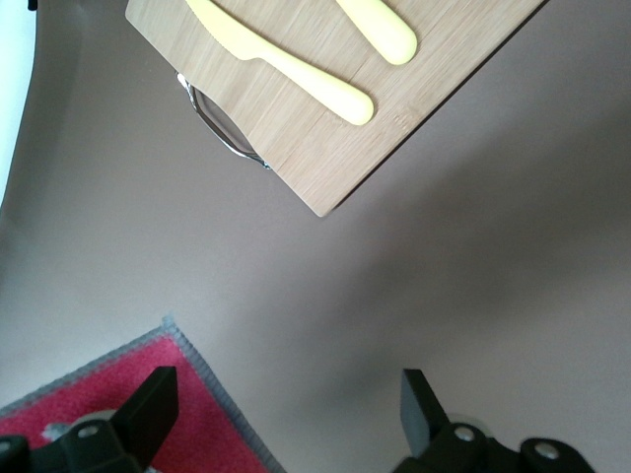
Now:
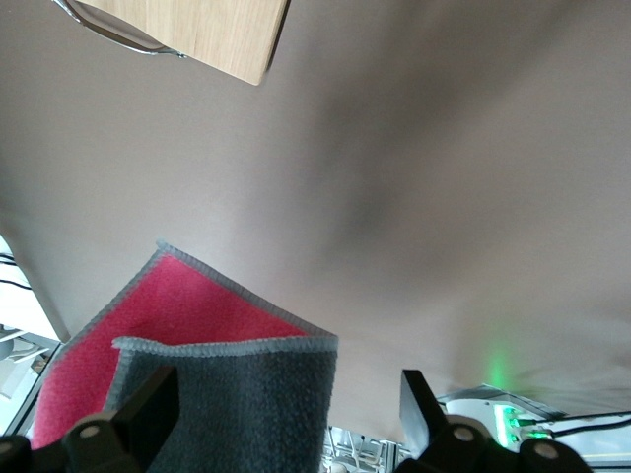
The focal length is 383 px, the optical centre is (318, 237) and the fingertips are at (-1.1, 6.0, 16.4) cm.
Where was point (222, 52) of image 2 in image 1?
[303, 178]
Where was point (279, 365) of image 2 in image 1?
out of view
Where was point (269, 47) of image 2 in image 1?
[346, 192]
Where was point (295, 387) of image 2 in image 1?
out of view
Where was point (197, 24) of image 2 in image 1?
[295, 149]
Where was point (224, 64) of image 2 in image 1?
[300, 188]
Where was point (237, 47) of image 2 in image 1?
[319, 180]
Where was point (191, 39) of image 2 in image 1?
[282, 158]
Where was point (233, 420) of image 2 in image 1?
out of view
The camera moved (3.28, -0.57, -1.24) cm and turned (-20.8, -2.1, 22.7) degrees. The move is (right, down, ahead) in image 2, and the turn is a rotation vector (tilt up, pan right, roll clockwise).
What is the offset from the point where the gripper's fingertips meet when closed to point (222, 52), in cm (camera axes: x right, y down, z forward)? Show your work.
In image 1: (303, 178)
Lens distortion: small
With the camera's turn undone = (303, 178) rotated by (20.8, 2.1, -22.7) degrees = (262, 34)
Parallax in x = 262 - 222 = 40 px
Pixels from centre = 262 - 318 = -56 px
Depth = (focal length · move right - pixels from centre · move ahead) / parallax = (383 · 3.28 - (-56) · (-1.24)) / 40 = (1256.24 - 69.44) / 40 = 1186.8 / 40 = 29.7 cm
Right of the camera ≈ -7.5 cm
Down from the camera ≈ -14.6 cm
Offset = (right, down, depth) - fingertips = (-7.5, -14.6, 29.7) - (-1.1, 6.0, 16.4) = (-6.4, -20.6, 13.3) cm
Between the fingers? no
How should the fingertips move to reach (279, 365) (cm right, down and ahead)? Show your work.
In image 1: out of view, so can't triangulate
Depth ≈ 15.4 cm
Right of the camera = (x - centre x) · depth / focal length = (279 - 318) · 15.4 / 383 = -1.6 cm
Down from the camera = (y - centre y) · depth / focal length = (365 - 237) · 15.4 / 383 = 5.1 cm
Offset = (right, down, depth) - fingertips = (-1.6, 5.1, 15.4) - (-1.1, 6.0, 16.4) = (-0.5, -0.9, -1.0) cm
Between the fingers? yes
